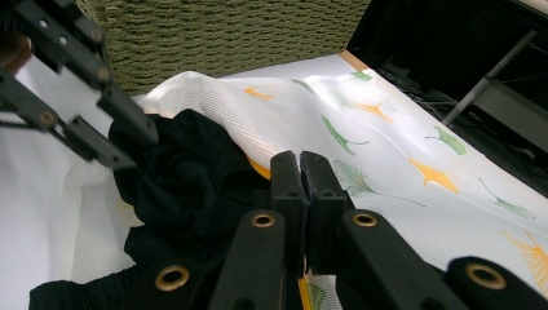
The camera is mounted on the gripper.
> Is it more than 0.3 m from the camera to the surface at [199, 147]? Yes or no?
No.
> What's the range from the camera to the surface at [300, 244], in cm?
The surface at [300, 244] sits about 8.1 cm away.
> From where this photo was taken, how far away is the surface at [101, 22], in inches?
9.2 in from the camera.
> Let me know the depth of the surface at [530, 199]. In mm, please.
Roughly 361 mm.
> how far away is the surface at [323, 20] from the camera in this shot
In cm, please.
The depth is 39.7 cm.
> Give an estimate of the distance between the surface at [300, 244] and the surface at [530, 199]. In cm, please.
Approximately 42.9 cm.
